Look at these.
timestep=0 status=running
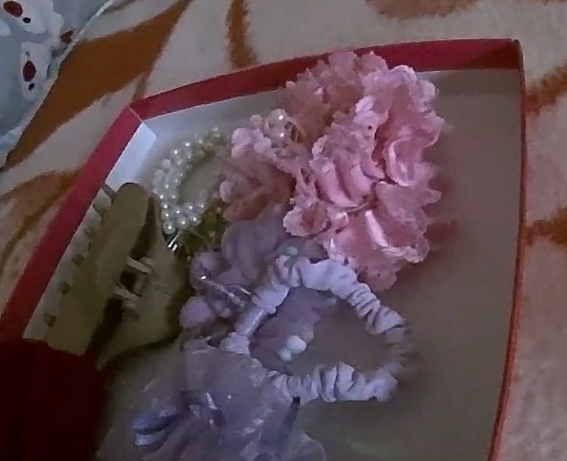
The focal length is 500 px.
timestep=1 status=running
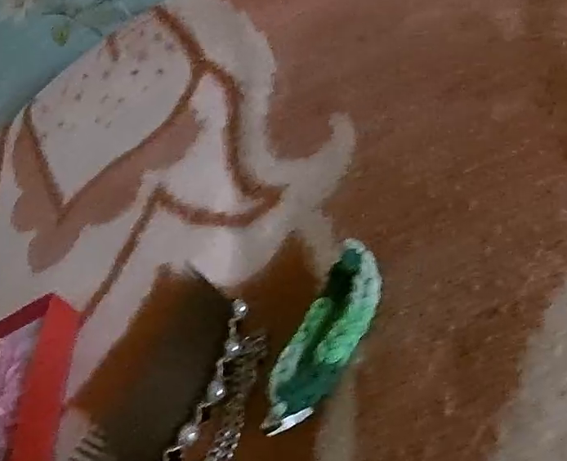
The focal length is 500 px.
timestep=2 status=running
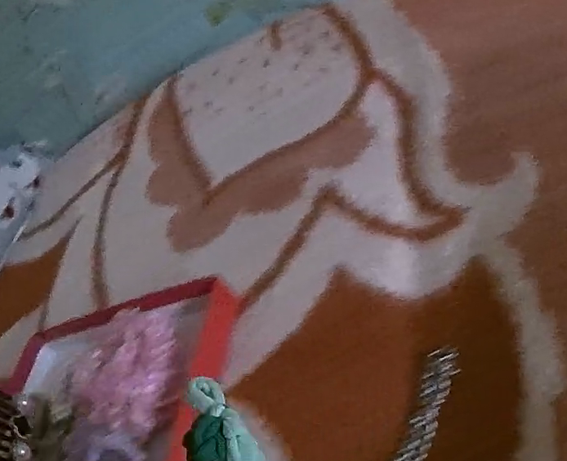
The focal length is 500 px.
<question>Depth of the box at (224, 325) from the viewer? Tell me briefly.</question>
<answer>Roughly 315 millimetres from the viewpoint.</answer>
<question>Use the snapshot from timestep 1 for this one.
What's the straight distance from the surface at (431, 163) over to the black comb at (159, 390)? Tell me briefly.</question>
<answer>My estimate is 183 millimetres.</answer>
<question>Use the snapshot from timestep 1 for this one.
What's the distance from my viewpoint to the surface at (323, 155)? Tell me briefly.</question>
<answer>Roughly 306 millimetres from the viewpoint.</answer>
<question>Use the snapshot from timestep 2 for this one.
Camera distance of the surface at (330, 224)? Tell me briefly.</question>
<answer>The camera is 352 millimetres from the surface at (330, 224).</answer>
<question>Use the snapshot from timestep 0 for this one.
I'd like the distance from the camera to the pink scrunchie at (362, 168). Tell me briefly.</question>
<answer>Depth: 154 millimetres.</answer>
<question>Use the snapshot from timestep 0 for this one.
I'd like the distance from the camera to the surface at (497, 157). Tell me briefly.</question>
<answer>I'd estimate 169 millimetres.</answer>
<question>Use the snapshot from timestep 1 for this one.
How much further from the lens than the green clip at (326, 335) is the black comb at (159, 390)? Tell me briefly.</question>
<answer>Around 48 millimetres deeper.</answer>
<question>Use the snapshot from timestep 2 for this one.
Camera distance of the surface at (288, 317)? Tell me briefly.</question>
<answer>It's roughly 309 millimetres from the lens.</answer>
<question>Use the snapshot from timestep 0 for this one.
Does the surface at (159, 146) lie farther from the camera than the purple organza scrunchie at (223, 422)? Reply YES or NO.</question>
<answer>YES</answer>
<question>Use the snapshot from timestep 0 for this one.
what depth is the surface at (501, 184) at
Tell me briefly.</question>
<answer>The surface at (501, 184) sits about 161 millimetres away.</answer>
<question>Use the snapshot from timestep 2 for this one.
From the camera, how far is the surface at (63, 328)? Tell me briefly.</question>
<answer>392 millimetres, roughly.</answer>
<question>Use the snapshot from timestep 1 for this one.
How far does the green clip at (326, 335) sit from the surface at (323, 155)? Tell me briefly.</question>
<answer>roughly 134 millimetres</answer>
